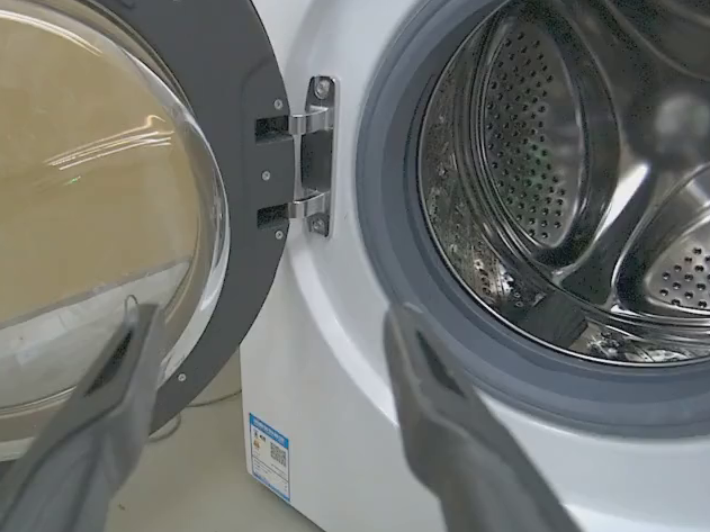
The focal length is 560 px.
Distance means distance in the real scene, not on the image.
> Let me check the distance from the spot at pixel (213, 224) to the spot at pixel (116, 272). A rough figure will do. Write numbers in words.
three inches
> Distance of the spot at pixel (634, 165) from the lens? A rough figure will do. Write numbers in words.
twenty-eight inches
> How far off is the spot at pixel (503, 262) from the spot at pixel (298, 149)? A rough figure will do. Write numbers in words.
seventeen inches
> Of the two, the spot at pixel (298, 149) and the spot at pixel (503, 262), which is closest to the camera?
the spot at pixel (298, 149)
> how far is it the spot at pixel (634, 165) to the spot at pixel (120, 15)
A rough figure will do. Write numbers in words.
twenty-four inches
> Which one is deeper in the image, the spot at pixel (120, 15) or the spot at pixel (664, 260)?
the spot at pixel (664, 260)
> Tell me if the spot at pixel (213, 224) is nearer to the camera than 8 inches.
no
